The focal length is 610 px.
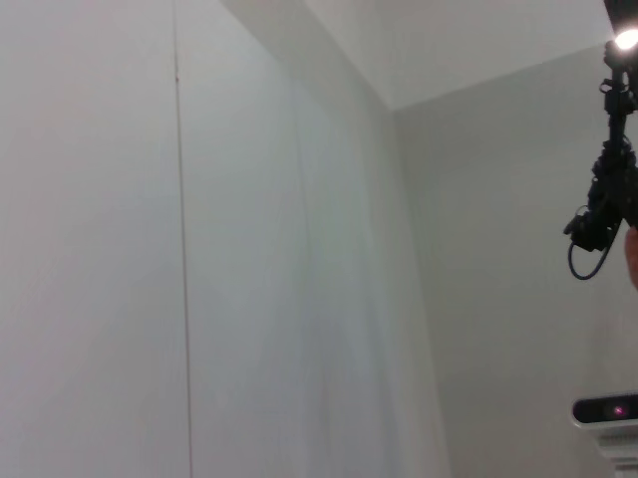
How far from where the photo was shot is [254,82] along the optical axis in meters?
1.05

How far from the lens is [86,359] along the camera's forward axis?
579 millimetres

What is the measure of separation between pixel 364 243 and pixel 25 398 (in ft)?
3.19

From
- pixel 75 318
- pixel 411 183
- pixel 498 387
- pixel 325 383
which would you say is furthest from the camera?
pixel 411 183

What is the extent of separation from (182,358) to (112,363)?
0.11 m

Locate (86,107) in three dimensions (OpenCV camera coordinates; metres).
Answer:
(-0.242, -0.145, 0.657)

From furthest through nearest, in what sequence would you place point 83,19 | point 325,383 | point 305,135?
point 305,135 > point 325,383 > point 83,19

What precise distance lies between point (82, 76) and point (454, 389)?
1.39 m

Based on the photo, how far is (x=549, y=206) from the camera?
1739 mm

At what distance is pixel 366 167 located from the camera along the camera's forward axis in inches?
60.95

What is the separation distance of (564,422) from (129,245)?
1359 millimetres

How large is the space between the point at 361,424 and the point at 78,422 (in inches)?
27.24

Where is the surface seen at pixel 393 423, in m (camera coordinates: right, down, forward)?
(0.173, 0.391, 1.309)

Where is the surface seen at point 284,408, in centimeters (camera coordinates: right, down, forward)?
(-4.1, 24.6, 89.6)

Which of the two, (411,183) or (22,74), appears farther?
(411,183)

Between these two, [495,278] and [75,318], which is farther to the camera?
[495,278]

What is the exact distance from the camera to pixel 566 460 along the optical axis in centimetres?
158.9

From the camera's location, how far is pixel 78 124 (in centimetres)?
64.2

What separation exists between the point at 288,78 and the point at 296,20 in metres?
0.19

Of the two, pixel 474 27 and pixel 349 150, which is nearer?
pixel 349 150

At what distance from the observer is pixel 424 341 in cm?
169.8

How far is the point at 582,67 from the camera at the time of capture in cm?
178.2

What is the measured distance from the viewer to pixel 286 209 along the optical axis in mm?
1054
